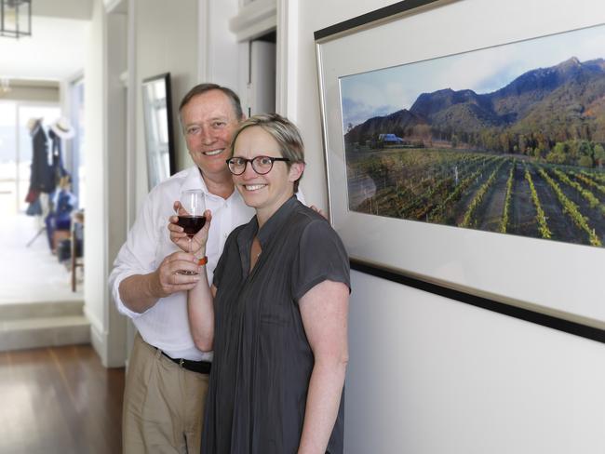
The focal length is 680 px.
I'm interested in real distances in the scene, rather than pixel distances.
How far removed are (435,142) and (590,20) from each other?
497mm

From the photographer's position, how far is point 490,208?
141cm

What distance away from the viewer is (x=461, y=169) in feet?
4.88

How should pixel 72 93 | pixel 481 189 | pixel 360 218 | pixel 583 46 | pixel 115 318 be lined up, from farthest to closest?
1. pixel 72 93
2. pixel 115 318
3. pixel 360 218
4. pixel 481 189
5. pixel 583 46

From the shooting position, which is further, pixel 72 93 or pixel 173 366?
pixel 72 93

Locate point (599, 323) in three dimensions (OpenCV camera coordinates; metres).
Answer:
(0.52, 0.17, 1.17)

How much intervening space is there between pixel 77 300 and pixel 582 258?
6891mm

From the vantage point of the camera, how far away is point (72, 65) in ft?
35.7

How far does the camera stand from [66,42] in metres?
8.51

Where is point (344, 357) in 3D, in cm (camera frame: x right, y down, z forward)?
(10, 30, 156)

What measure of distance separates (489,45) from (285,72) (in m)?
1.05

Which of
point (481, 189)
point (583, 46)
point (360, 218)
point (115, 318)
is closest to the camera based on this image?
point (583, 46)

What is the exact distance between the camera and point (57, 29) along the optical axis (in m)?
7.52

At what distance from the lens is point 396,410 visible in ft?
5.94

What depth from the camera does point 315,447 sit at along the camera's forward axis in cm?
153

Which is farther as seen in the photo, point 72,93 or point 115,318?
point 72,93

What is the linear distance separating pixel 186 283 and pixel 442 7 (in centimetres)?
95

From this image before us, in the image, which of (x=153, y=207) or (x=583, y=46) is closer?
(x=583, y=46)

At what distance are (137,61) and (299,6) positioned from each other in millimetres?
2747

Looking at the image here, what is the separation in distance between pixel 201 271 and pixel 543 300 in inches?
36.2

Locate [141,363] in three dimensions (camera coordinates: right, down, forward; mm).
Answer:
(-548, 466, 2307)

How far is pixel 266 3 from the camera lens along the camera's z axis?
2748 millimetres

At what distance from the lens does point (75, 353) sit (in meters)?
6.41
